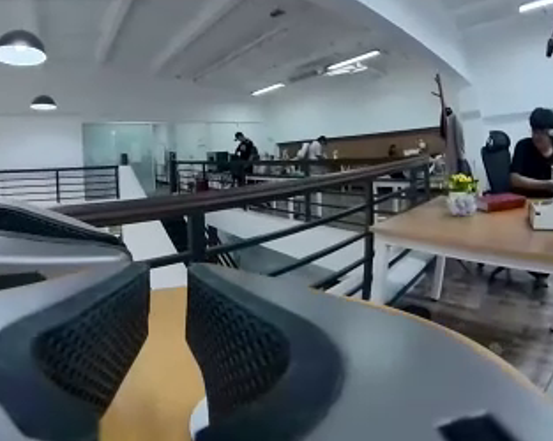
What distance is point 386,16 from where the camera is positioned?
1.877 meters

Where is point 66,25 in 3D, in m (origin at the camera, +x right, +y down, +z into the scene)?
(-3.328, -3.158, 2.679)

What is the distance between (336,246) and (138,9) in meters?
4.154

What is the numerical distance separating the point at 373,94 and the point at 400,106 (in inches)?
26.82

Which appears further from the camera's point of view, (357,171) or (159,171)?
(159,171)

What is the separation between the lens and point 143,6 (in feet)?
9.131

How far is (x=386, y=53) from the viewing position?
5514 mm

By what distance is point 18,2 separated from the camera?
161.4 cm

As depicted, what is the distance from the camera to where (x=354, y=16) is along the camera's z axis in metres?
1.797

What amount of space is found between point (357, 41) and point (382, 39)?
1.812 feet

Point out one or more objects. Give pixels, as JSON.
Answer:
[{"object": "dish", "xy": [196, 415]}]

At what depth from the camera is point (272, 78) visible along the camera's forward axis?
20.157ft

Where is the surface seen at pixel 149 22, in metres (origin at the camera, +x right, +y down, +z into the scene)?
(-1.907, -3.236, 3.233)

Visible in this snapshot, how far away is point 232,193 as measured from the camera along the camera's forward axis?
41.89 inches

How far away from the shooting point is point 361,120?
647.3cm

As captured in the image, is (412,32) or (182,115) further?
(182,115)

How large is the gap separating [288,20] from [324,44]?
4.537ft

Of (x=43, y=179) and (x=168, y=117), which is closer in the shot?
(x=43, y=179)
